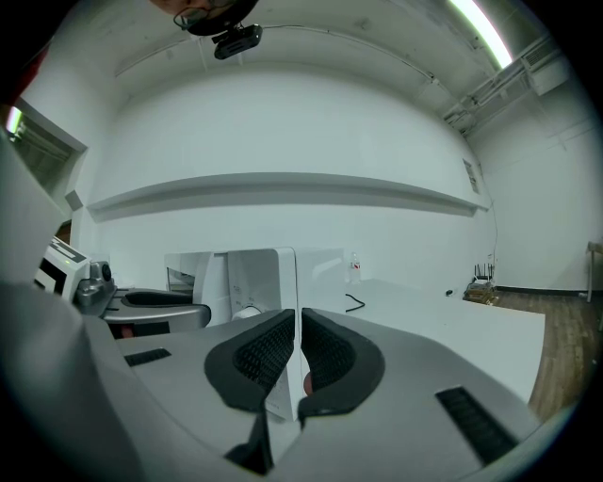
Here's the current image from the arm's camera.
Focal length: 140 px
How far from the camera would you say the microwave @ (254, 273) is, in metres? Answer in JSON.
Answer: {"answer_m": 0.133}
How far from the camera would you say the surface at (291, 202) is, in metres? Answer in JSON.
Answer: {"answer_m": 0.947}
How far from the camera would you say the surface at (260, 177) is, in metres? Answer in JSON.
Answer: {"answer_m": 0.839}
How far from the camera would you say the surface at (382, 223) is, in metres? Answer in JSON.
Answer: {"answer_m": 1.032}
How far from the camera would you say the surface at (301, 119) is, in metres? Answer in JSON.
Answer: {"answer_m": 0.871}
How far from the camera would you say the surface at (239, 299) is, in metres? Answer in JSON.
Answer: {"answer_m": 0.146}
